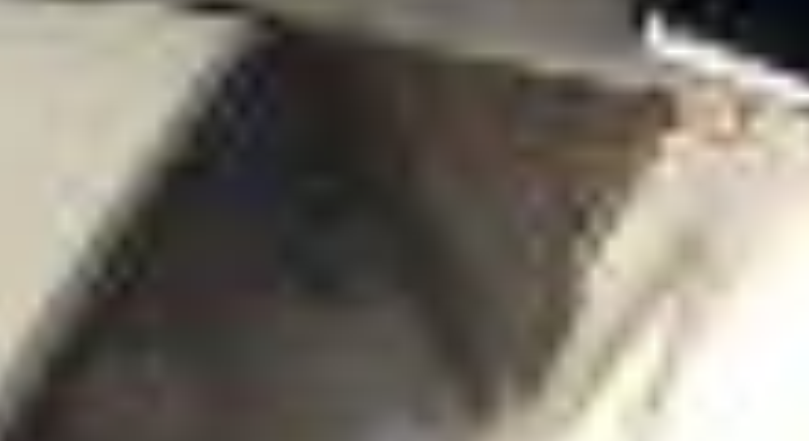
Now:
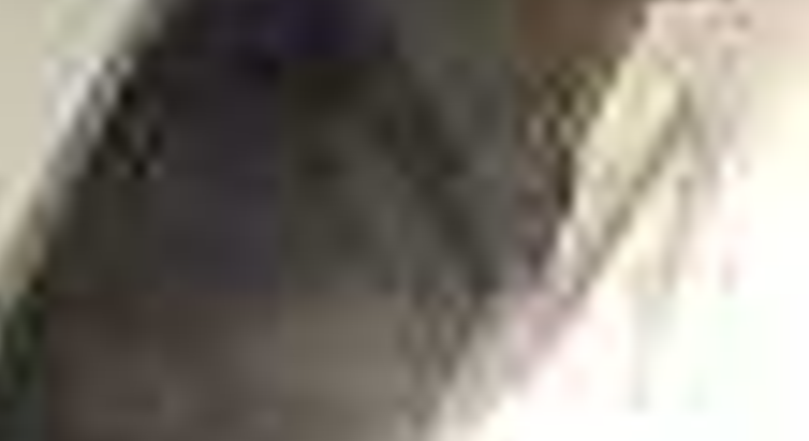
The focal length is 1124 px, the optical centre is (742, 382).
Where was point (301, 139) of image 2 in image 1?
[316, 247]
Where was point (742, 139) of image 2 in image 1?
[750, 263]
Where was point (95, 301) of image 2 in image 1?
[104, 394]
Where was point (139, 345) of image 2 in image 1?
out of view
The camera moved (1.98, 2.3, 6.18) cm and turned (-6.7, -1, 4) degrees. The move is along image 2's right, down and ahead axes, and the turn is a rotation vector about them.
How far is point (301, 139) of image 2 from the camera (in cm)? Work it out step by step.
Match in image 1: (316, 247)
Lens distortion: too large to triangulate
Estimated depth ≈ 227.0 cm
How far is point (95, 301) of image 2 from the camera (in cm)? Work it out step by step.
Match in image 1: (104, 394)
Lens distortion: too large to triangulate
Estimated depth ≈ 180.8 cm
